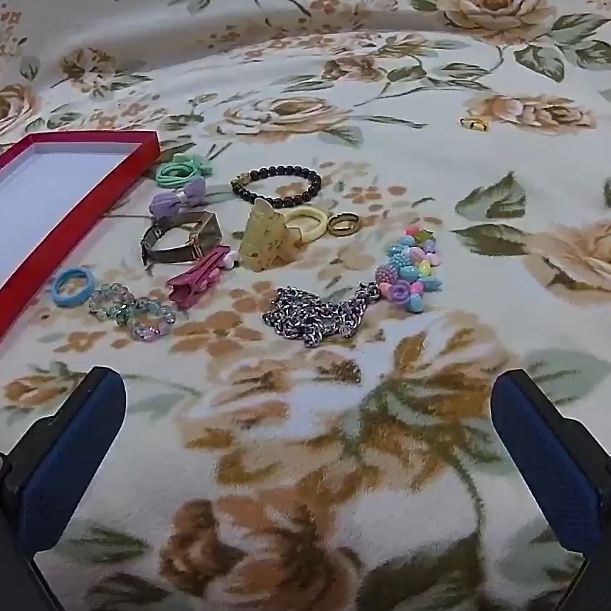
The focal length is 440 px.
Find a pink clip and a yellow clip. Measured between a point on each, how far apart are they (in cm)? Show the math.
Pink clip: pixel (188, 287), depth ~ 26.1 cm
Yellow clip: pixel (267, 242), depth ~ 27.8 cm
Difference in the image plane ~ 5.5 cm
Depth difference = 27.8 - 26.1 = 1.7 cm
Distance = sqrt(difference in the image plane**2 + depth difference**2) = sqrt(5.5**2 + 1.7**2) = 5.8 cm
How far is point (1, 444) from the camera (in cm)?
17.1
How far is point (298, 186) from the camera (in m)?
0.362
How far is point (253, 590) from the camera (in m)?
0.133
